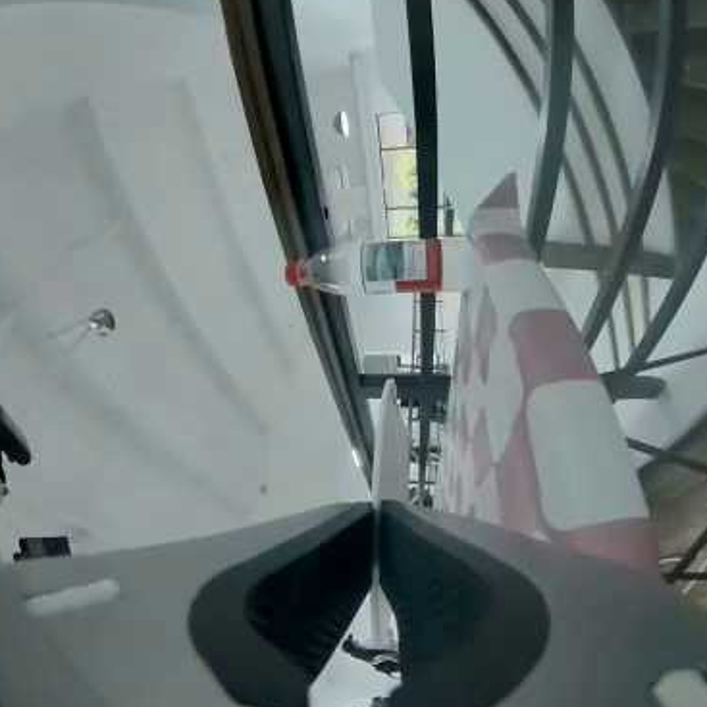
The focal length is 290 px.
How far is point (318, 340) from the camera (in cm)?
62.8
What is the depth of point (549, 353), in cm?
17.2
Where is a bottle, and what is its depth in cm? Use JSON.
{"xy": [374, 266], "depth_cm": 33.8}
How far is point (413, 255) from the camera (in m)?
0.333
